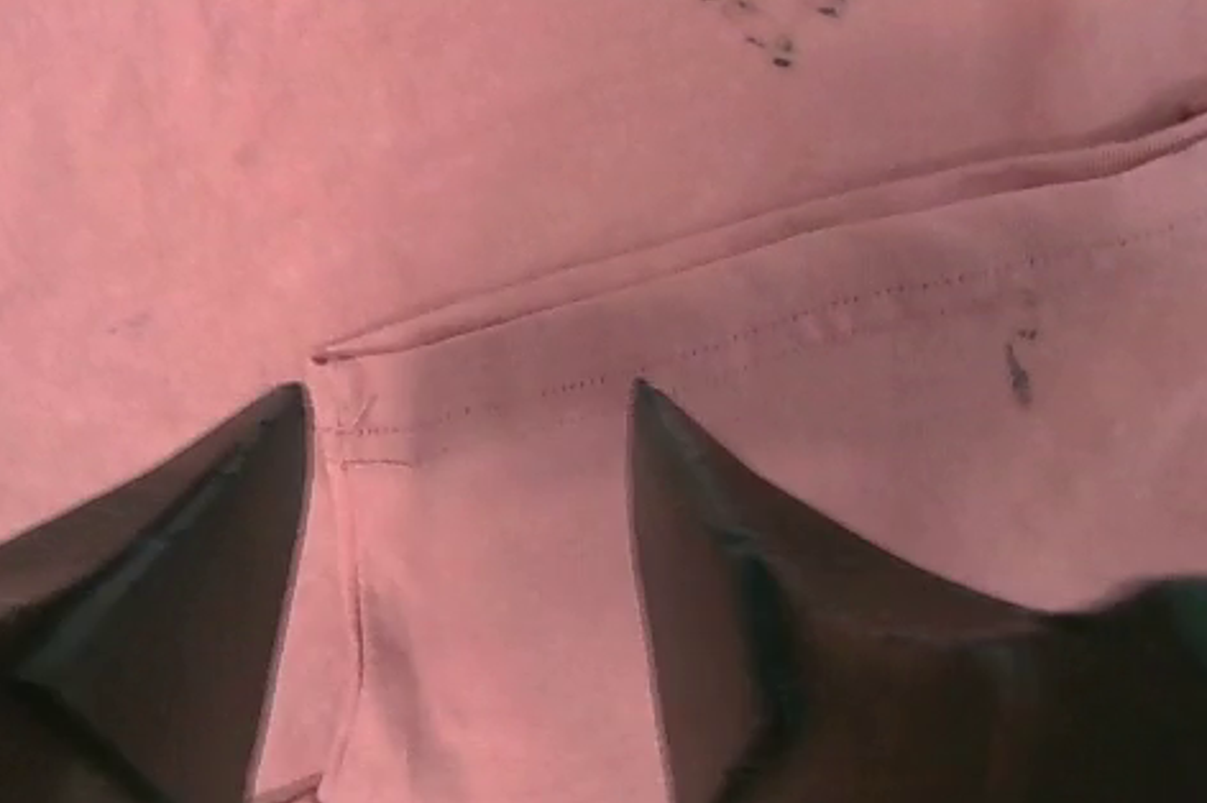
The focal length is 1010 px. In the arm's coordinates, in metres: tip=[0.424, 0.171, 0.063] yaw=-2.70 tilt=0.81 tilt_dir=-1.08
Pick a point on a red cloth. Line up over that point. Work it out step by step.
Red cloth: at (430, 14)
Going straight down, the gripper lands at: (490, 365)
Error right in the image ≈ -0.011 m
Error up in the image ≈ 0.068 m
Image right, in the arm's axes = (cos(yaw), sin(yaw)) = (cos(-2.70), sin(-2.70)) = (-0.904, -0.427)
Image up, in the arm's axes = (-sin(yaw), cos(yaw)) = (0.427, -0.904)
Move = error right · image right + error up · image up = -0.011 · (-0.904, -0.427) + 0.068 · (0.427, -0.904) = (0.039, -0.057) m
Target = tip + move = (0.424, 0.171) + (0.039, -0.057) = (0.463, 0.114) m
Distance to move = √(0.039² + (-0.057)²) = 0.069 m
Lined up before moving (within 0.02 m)? 0.069 ≥ 0.02, so no
